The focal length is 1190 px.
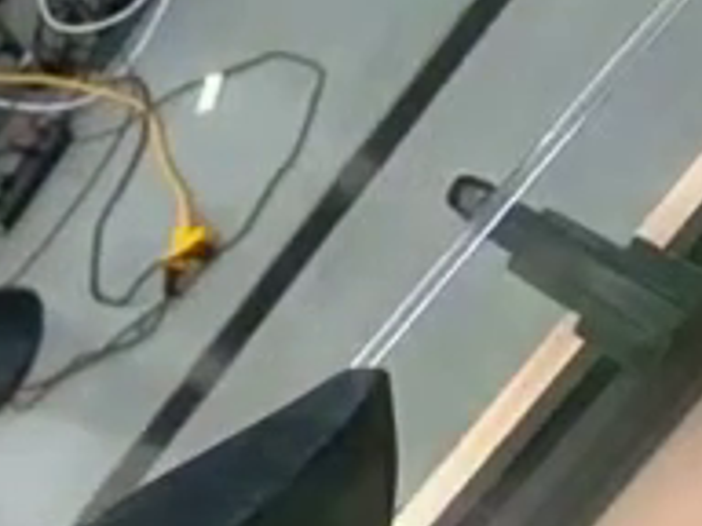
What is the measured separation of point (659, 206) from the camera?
260 mm

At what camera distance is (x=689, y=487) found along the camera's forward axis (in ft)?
0.809

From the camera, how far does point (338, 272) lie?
1.810m

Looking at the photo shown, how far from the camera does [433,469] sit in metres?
0.275

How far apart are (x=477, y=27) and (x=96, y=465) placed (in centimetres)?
95.6

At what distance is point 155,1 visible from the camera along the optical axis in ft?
8.520

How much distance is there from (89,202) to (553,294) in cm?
226.7

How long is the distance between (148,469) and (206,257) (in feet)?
1.181

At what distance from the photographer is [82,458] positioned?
2.128 meters

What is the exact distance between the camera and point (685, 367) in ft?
0.816

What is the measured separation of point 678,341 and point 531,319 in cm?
3.5

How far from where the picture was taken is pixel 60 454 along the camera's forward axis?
7.161 feet

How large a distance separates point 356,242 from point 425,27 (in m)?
0.368

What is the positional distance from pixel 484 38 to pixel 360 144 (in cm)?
26.6

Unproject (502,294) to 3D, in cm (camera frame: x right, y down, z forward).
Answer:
(3.5, 0.7, 27.1)

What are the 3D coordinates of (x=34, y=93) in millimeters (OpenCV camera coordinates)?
(-641, -358, 2645)

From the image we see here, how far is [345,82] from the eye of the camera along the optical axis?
1991mm

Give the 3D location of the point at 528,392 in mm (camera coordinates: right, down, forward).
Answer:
(40, 29, 264)
